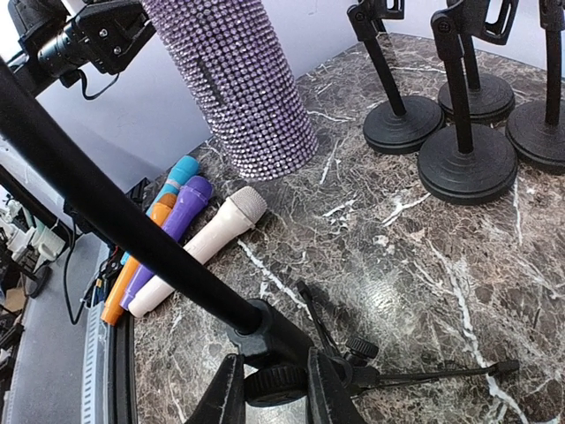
If a second camera were placed far out along the first camera's view direction, facing back at it, which object would it see as more distant, the microphone at x=242, y=209 or the tripod at x=271, y=344?
The tripod.
With depth measured from the camera, does `depth(the microphone at x=242, y=209) > depth(the tripod at x=271, y=344)` hold?
Yes.
If this image loads line by line from the bottom up, which of the microphone at x=242, y=209 or the tripod at x=271, y=344 appears on screen first?
The tripod.
